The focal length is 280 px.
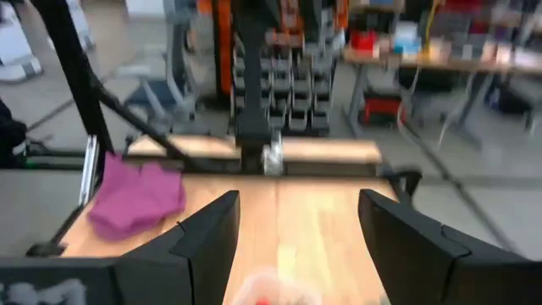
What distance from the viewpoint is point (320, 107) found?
2410 mm

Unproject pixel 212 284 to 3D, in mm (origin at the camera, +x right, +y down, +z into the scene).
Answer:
(-16, 35, 73)

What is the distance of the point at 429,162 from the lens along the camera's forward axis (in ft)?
7.781

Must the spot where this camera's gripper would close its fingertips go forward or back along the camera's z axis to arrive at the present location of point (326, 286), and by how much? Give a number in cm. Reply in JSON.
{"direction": "forward", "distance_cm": 37.0}

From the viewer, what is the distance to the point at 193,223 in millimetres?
75

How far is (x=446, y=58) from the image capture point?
2260 millimetres

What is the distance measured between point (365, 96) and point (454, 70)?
37.27 inches

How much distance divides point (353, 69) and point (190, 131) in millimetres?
3106

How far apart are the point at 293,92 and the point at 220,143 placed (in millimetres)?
1632

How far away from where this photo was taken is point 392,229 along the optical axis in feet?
0.262

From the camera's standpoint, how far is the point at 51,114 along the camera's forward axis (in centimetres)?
269.2

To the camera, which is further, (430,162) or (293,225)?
(430,162)

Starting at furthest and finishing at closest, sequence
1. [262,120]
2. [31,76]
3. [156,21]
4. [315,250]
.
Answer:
[156,21] → [31,76] → [262,120] → [315,250]

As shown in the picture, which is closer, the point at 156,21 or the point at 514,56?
the point at 514,56

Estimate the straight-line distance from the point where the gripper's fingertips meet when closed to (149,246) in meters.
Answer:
0.061

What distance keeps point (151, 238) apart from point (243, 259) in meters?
0.191

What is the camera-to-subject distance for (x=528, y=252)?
1.609 metres

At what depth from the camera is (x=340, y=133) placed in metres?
2.650

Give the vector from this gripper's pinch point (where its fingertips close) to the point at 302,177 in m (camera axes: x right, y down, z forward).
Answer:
(0.070, 0.043, 0.618)

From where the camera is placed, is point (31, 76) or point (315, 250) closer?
point (315, 250)

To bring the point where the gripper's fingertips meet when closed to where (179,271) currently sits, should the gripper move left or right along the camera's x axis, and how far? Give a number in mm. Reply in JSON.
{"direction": "left", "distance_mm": 29}

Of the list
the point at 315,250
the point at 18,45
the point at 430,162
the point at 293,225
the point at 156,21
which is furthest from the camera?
the point at 156,21

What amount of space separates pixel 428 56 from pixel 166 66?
6.928 ft

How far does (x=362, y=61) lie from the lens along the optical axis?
7.302 ft

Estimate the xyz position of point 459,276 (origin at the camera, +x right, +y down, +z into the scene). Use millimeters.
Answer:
(38, 25, 55)

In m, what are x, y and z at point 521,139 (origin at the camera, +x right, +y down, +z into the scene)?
(2.613, -0.156, 2.847)

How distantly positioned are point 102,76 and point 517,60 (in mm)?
4492
